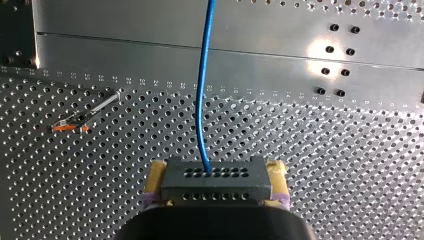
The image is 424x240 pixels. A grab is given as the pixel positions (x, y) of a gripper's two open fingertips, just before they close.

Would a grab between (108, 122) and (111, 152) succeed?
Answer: No

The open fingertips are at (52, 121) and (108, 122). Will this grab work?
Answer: Yes

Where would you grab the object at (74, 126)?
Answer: [[77, 100], [79, 139]]

